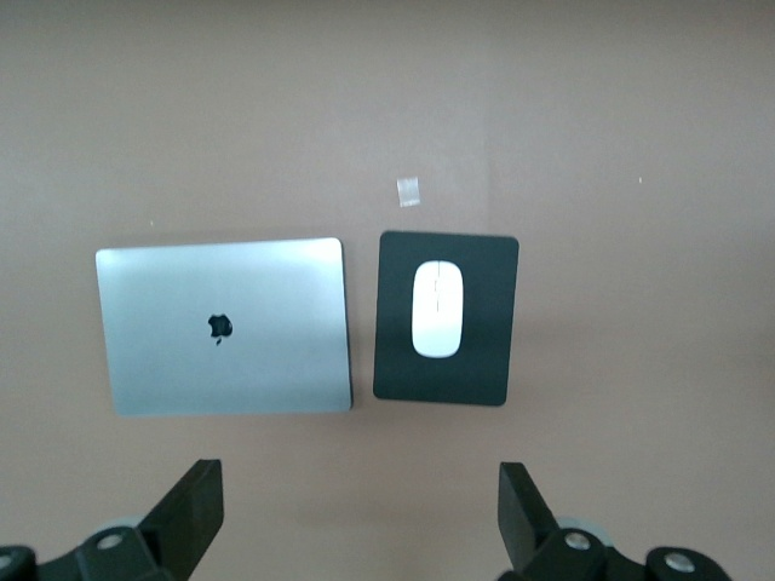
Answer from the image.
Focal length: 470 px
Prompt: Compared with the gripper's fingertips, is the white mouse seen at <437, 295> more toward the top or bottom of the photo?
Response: The white mouse seen at <437, 295> is nearer the top of the photo than the gripper's fingertips.

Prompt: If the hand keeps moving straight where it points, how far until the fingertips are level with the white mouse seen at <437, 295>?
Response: Counting only the direction the gripper points, the white mouse seen at <437, 295> is ahead of the jaw tips by 15.9 inches.

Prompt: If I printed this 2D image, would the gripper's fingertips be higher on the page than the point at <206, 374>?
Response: No.

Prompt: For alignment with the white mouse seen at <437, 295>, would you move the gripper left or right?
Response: With the gripper as reference, the white mouse seen at <437, 295> sits to the right.

